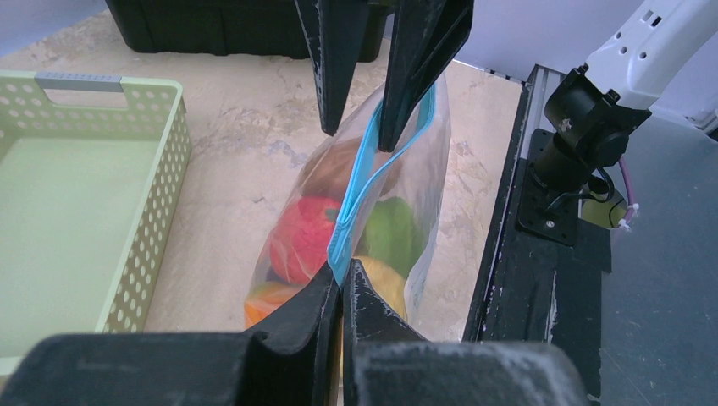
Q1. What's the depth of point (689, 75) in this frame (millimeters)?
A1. Around 579 millimeters.

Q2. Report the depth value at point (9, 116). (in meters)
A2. About 0.397 meters.

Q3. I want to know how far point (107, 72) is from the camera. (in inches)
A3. Approximately 20.4 inches.

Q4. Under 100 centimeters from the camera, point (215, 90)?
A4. yes

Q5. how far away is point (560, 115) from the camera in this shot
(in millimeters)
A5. 396 millimeters, roughly.

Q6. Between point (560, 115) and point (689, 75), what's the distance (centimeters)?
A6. Roughly 37.4 centimeters in a straight line.

